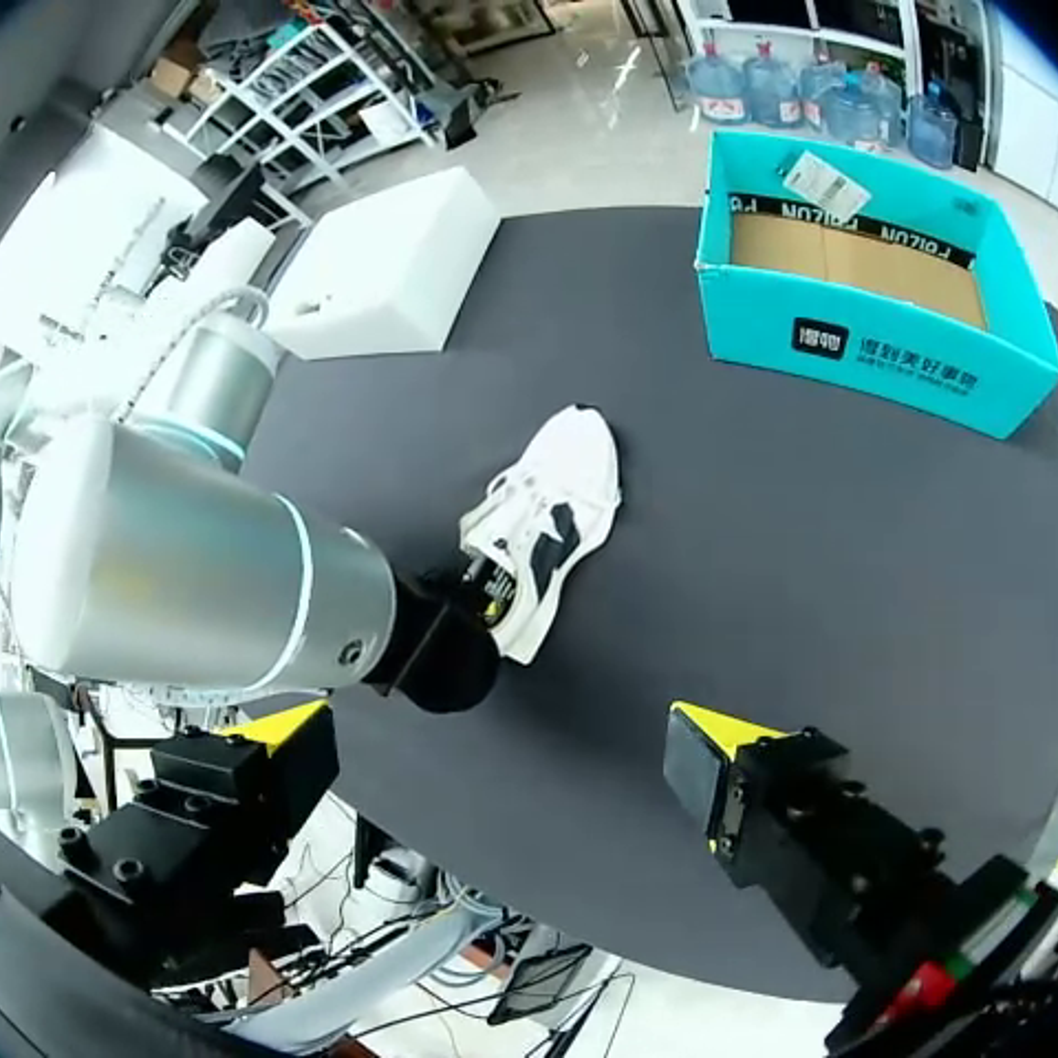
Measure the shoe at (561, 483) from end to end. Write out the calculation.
Real span: about 22.1 cm
Edge pixels: (492, 597), (602, 416)
Span in the image = sqrt((602 - 492)^2 + (597 - 416)^2) = 212 px
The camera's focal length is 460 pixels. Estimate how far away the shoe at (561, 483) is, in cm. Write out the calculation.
Distance = focal length * real span / span in the image = 460 * 22.1 / 212 = 48.0 cm
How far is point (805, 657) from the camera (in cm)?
36.4
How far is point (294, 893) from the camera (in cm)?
149.8
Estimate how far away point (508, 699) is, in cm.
49.1
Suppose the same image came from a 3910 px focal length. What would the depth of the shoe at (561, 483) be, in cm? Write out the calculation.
Distance = focal length * real span / span in the image = 3910 * 22.1 / 212 = 407.6 cm
